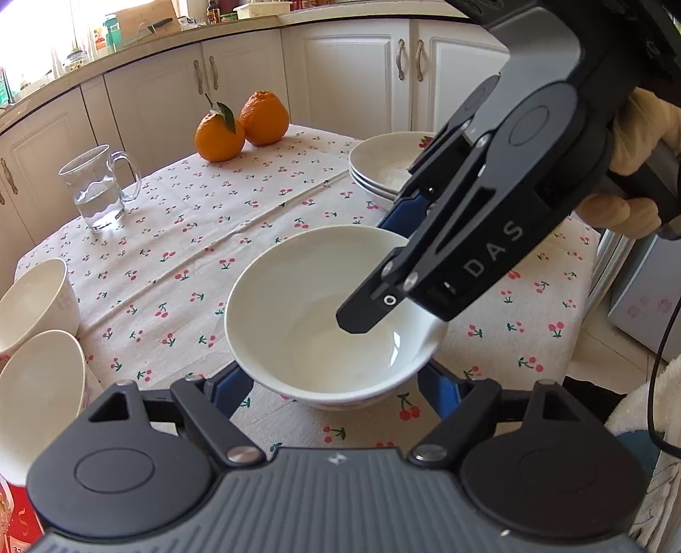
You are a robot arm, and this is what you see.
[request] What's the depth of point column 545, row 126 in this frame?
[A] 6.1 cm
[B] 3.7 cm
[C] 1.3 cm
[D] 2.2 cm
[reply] A
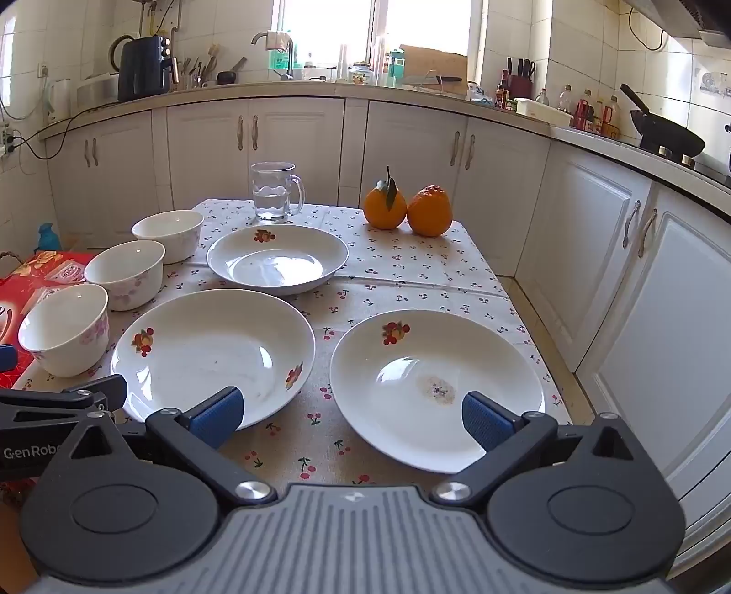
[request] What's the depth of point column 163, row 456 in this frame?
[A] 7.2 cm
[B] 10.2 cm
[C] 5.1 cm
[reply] A
